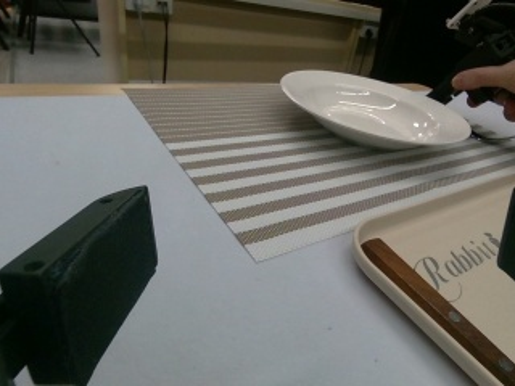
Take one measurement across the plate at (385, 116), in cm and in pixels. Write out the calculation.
Physical size ≈ 19.2 cm
Edge pixels: (283, 91), (467, 137)
Apparent size = √((467 - 283)² + (137 - 91)²) = 190 px
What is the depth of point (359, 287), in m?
0.20
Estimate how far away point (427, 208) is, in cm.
26.6
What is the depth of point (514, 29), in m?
0.42
